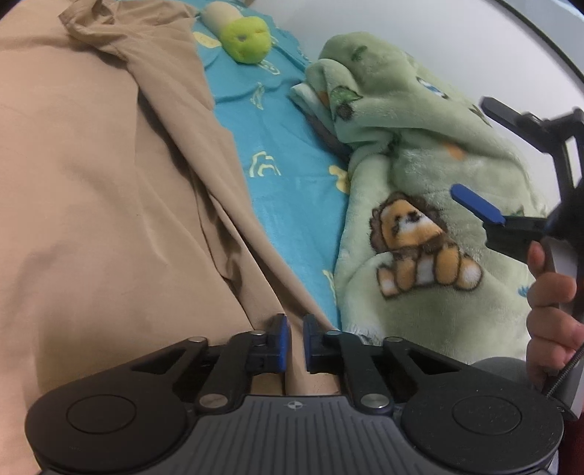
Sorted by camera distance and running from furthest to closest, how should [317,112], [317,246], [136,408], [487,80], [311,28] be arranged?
[311,28] > [487,80] > [317,112] > [317,246] > [136,408]

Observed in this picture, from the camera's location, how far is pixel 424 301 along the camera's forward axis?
283 mm

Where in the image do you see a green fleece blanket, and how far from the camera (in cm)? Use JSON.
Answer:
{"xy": [403, 107], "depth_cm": 34.0}

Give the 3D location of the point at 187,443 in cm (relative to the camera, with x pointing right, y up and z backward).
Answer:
(-2.1, -4.1, -4.1)

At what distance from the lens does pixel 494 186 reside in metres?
0.305

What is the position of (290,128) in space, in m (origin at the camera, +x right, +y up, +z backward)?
(-0.003, 0.185, -0.444)

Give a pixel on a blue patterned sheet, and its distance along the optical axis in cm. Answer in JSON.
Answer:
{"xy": [285, 163], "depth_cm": 36.6}

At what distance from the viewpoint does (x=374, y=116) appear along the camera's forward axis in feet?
1.224

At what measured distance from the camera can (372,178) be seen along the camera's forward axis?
40.6 cm

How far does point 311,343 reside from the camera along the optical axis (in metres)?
0.105

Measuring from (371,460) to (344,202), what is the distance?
0.400 m

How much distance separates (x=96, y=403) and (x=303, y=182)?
33.6 cm

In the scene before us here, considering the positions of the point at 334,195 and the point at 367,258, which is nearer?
the point at 367,258

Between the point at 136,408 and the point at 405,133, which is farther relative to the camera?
the point at 405,133

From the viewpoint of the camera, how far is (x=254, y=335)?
10.2cm

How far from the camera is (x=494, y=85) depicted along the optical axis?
0.551 metres

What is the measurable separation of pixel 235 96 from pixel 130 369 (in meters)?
0.371

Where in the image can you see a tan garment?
[89,181]

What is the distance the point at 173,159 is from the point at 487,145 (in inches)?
15.79

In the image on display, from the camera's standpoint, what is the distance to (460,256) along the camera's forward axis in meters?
0.287
